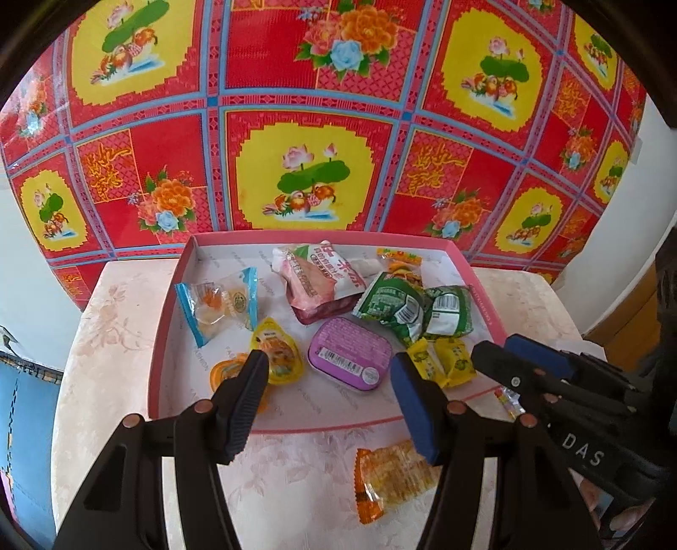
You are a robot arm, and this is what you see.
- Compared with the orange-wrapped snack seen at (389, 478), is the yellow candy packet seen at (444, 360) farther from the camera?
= Yes
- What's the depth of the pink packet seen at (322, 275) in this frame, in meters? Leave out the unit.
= 0.207
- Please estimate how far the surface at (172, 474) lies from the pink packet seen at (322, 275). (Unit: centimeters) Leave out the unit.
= 19.0
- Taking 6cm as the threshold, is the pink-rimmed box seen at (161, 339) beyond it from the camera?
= Yes
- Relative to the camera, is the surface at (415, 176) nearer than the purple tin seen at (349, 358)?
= No
